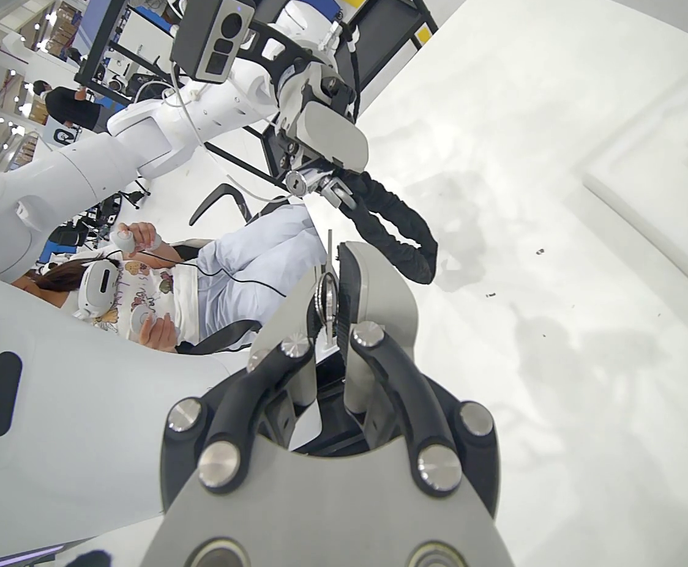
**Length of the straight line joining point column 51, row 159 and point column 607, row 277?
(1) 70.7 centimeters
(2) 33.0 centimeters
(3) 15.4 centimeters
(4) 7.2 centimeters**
1

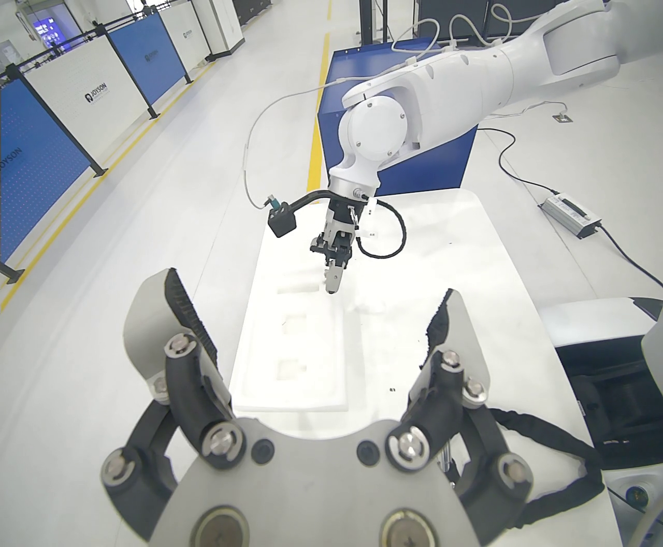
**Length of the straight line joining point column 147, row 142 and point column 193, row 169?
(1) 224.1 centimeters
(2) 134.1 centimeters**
2

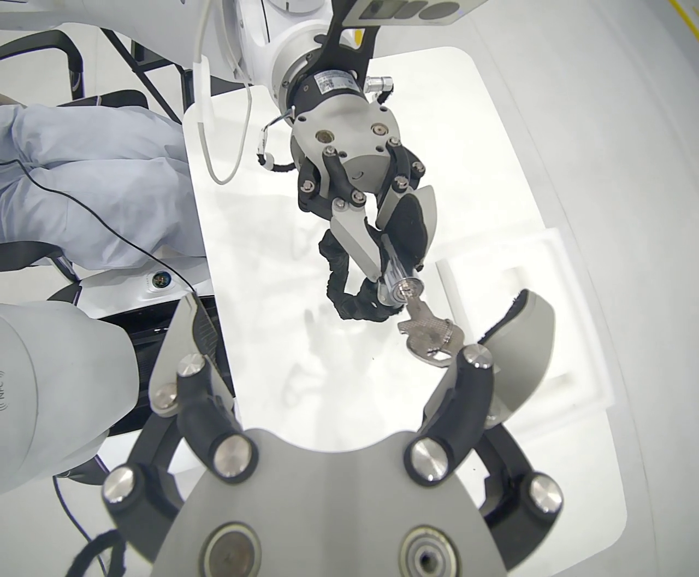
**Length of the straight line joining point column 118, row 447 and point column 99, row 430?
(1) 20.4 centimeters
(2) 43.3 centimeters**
2

